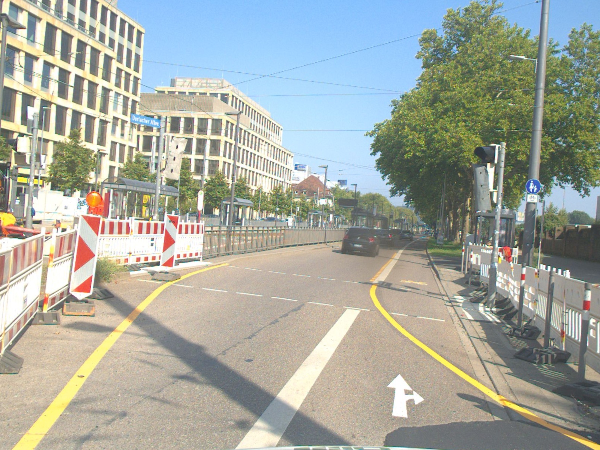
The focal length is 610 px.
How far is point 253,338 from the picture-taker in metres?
6.93

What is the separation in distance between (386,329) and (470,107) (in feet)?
112

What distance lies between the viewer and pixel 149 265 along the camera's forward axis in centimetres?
1275

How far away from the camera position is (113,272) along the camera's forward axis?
37.1ft

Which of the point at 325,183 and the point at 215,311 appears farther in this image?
the point at 325,183

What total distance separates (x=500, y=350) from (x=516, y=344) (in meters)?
0.50

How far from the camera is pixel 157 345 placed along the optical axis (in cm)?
615

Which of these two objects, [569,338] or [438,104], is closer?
[569,338]

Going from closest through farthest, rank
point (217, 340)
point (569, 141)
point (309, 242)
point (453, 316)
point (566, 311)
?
point (217, 340), point (566, 311), point (453, 316), point (309, 242), point (569, 141)

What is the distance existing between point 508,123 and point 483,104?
232 centimetres

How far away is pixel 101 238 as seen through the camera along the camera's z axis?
27.6 feet

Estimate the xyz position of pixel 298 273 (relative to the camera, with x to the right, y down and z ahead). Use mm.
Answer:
(-36, 1137, 14992)

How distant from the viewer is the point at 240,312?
8.51 meters

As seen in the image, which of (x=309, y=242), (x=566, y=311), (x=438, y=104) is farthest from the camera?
(x=438, y=104)

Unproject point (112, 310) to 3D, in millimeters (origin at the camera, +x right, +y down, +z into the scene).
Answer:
(-2422, 1056, 7887)

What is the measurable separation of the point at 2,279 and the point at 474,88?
38.6 metres

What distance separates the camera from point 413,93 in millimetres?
41712

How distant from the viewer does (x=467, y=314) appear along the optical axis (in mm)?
10692

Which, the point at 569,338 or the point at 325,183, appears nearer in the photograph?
the point at 569,338

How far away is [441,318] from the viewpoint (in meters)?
9.59

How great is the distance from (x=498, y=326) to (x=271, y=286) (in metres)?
4.37

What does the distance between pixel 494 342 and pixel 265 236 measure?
54.7 ft

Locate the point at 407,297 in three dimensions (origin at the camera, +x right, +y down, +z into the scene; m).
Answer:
(2.17, 1.39, 12.19)
